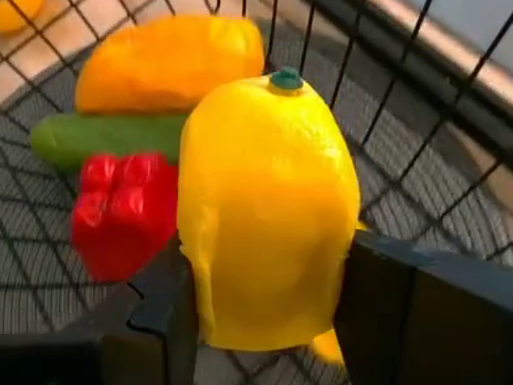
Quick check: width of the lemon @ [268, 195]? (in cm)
Around 3.7 cm.
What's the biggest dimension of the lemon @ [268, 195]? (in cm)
Around 5.9 cm.
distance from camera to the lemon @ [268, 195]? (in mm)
Around 81 mm.
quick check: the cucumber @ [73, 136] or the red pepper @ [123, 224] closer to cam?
The red pepper.
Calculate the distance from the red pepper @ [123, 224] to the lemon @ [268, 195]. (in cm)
Around 12.6 cm.
